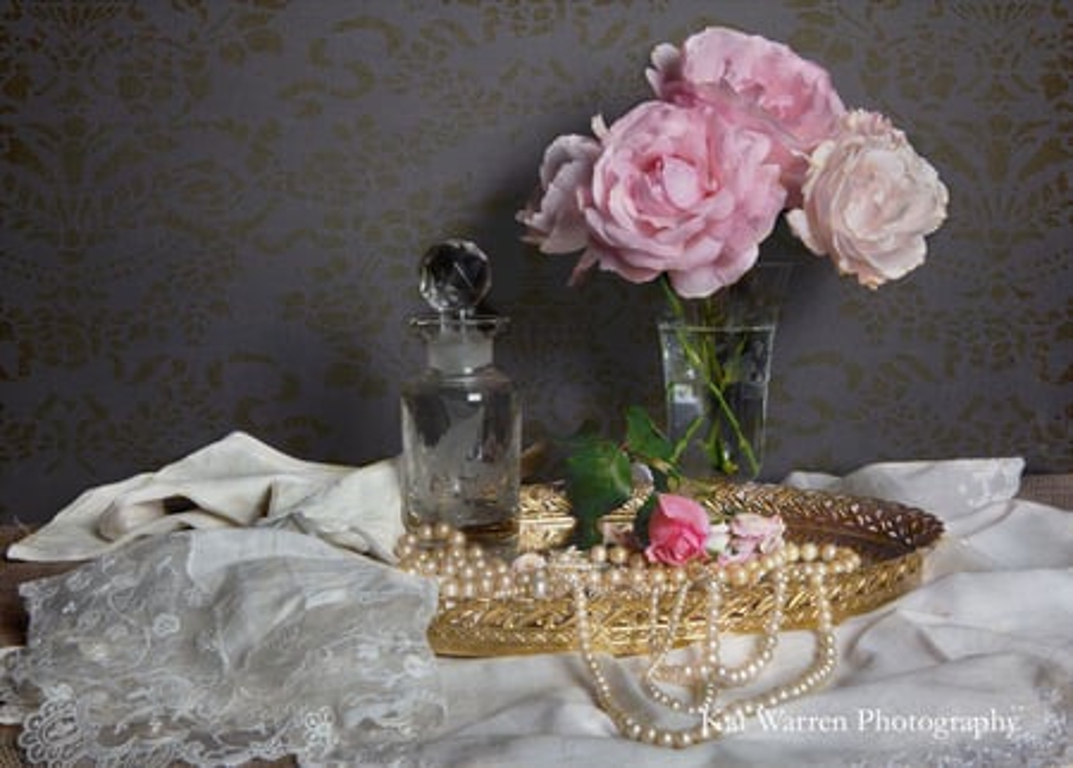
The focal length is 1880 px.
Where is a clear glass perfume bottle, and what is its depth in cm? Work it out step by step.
Location: (461, 409)
Endpoints: (451, 242), (470, 540)
Apparent size = √((470 − 451)² + (540 − 242)²) = 299 px
Actual size ≈ 16.0 cm
Depth = focal length × actual size ÷ apparent size = 1880 × 16.0 ÷ 299 = 100.6 cm
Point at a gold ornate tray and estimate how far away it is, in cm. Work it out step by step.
Location: (740, 604)
Endpoints: (430, 628), (940, 533)
Apparent size = √((940 − 430)² + (628 − 533)²) = 519 px
Actual size ≈ 25.2 cm
Depth = focal length × actual size ÷ apparent size = 1880 × 25.2 ÷ 519 = 91.3 cm
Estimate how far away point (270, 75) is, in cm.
115.7
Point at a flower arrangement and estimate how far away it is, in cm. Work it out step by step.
Location: (718, 223)
Endpoints: (580, 542), (804, 60)
Apparent size = √((804 − 580)² + (542 − 60)²) = 532 px
Actual size ≈ 27.5 cm
Depth = focal length × actual size ÷ apparent size = 1880 × 27.5 ÷ 532 = 97.2 cm
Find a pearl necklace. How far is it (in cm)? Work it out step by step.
Location: (654, 583)
Endpoints: (401, 564), (835, 659)
Apparent size = √((835 − 401)² + (659 − 564)²) = 444 px
Actual size ≈ 21.8 cm
Depth = focal length × actual size ÷ apparent size = 1880 × 21.8 ÷ 444 = 92.3 cm
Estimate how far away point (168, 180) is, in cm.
116.1
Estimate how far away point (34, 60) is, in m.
1.15
